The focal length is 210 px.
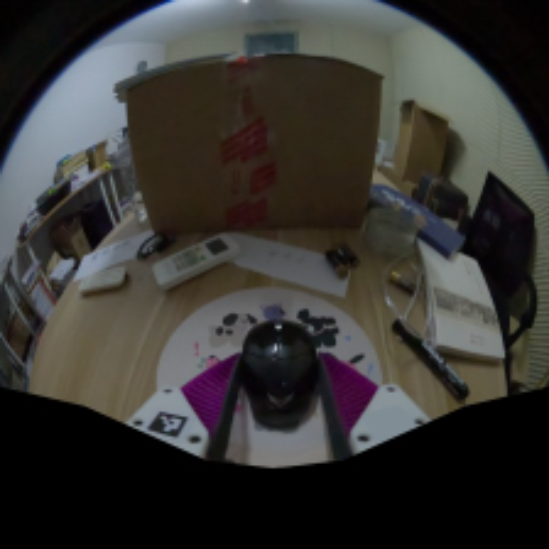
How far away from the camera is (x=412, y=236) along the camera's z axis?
31.4 cm

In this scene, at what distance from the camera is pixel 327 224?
1.289 ft

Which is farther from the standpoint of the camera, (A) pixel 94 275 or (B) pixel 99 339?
(A) pixel 94 275

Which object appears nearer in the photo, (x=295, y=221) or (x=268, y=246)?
(x=268, y=246)

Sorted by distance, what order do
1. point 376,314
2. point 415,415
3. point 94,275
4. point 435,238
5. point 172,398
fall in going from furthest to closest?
1. point 435,238
2. point 94,275
3. point 376,314
4. point 172,398
5. point 415,415

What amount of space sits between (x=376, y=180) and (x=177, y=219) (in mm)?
655

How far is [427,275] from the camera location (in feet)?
0.91

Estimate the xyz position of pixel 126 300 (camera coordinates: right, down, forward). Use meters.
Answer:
(-0.225, 0.040, 0.265)

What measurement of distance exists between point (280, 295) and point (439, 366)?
224 mm

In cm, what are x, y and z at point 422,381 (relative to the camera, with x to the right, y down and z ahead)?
(16.9, 12.2, 17.5)

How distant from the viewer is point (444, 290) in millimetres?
251

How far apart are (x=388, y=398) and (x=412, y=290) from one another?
234 mm

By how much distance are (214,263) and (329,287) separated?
16.9 cm

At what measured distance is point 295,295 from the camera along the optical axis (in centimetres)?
27.3

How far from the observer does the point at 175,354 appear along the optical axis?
0.21 m

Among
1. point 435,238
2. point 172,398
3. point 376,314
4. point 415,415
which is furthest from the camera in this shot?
point 435,238

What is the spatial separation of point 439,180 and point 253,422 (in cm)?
184.1

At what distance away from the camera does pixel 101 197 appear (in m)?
1.57

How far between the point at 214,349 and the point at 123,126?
344.1cm

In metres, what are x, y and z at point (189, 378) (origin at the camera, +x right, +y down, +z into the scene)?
(-0.086, 0.106, 0.187)

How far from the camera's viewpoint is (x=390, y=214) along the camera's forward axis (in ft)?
1.13

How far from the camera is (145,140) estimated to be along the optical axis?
0.25 meters
